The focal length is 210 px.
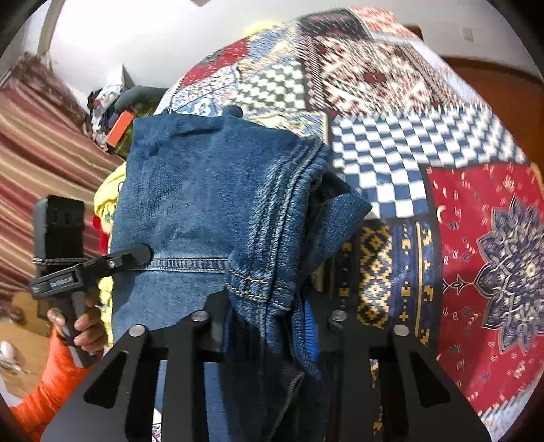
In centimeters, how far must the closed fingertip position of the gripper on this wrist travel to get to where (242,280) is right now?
4.4

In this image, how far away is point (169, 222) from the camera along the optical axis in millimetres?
148

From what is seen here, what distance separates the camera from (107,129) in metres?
1.146

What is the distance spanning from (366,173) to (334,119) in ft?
0.342

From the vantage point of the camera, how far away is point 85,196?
1255 millimetres

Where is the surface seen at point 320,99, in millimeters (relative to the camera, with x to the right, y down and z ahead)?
(78, -177, 251)

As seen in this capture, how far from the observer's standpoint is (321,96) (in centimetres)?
25.1

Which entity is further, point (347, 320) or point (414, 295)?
point (414, 295)

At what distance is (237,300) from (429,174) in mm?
183

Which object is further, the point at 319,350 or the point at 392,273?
the point at 392,273

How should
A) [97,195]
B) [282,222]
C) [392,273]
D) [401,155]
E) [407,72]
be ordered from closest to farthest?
[282,222] → [392,273] → [401,155] → [407,72] → [97,195]

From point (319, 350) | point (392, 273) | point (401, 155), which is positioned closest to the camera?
point (319, 350)

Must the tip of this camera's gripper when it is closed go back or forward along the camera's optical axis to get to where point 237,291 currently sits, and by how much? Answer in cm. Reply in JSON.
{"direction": "back", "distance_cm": 4.0}

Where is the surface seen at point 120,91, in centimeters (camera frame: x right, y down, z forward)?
(-108.8, -101.0, 105.5)

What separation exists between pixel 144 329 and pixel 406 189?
19.7 cm

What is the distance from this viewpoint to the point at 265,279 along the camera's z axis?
0.087 m

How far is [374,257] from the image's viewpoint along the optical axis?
14.5cm

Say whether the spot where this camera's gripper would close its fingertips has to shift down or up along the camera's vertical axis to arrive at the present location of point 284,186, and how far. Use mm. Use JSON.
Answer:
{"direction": "up", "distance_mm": 54}

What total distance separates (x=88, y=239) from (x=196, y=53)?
5.208 ft

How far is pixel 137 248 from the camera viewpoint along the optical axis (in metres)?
0.152

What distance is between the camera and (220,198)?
0.419 ft

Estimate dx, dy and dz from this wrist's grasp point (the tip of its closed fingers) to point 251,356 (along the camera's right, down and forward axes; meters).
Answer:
(-0.007, 0.026, -0.044)

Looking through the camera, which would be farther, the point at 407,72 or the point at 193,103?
the point at 193,103

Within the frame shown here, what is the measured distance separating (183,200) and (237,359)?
0.371 ft

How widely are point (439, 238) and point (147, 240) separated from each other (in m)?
0.232

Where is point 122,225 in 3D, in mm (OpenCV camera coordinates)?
(-132, 0, 163)

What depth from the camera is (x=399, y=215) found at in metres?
0.144
